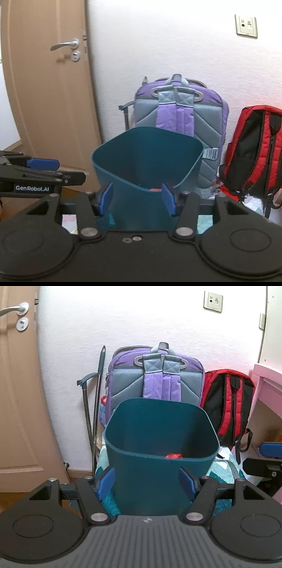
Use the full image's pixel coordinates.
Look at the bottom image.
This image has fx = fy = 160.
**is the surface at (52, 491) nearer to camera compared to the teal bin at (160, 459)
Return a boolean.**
True

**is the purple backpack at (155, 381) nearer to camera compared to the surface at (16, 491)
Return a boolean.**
True

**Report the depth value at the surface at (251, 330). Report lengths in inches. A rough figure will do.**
Close to 20in.

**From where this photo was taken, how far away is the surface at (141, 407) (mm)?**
I'd say 450mm.

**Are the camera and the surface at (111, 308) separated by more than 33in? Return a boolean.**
False

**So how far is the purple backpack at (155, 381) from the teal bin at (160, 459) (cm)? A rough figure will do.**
Roughly 26cm in a straight line.

